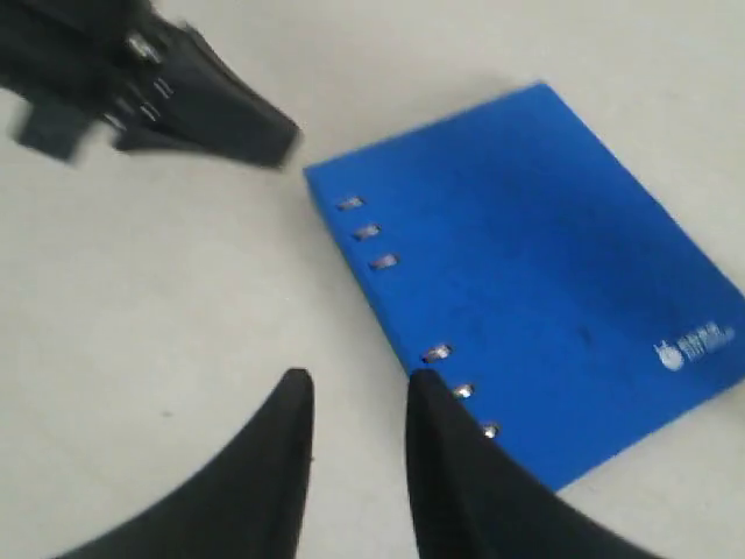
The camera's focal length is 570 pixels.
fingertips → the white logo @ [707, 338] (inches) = 7
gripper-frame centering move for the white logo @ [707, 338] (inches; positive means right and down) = (6, 2)
